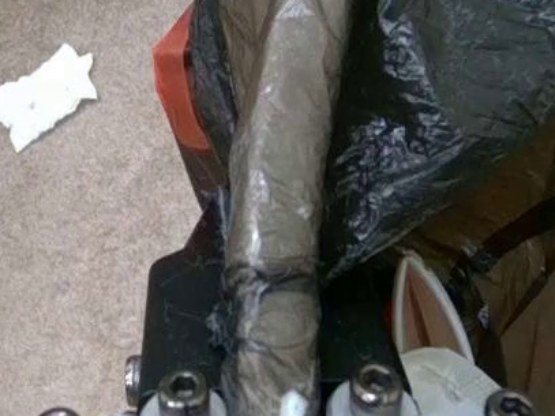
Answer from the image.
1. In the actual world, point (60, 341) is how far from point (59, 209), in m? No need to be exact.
Close to 0.14 metres.
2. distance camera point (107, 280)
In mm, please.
The camera is 691 millimetres from point (107, 280).
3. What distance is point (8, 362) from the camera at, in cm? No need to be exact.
I'd say 64 centimetres.
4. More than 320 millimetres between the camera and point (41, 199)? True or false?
True.
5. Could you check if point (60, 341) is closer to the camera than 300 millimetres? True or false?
False.
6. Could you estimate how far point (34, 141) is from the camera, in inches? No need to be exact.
Depth: 32 inches.
